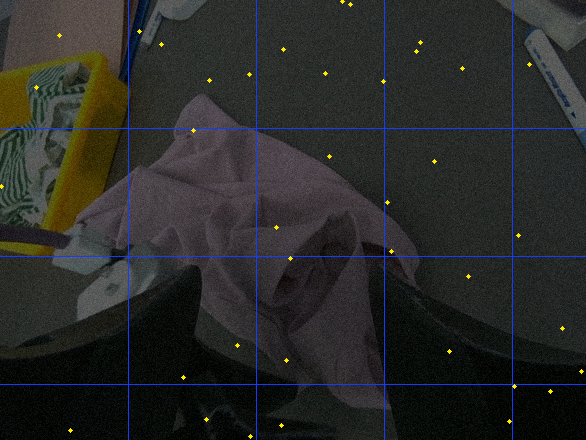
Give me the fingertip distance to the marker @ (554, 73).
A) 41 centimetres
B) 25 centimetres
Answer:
B) 25 centimetres
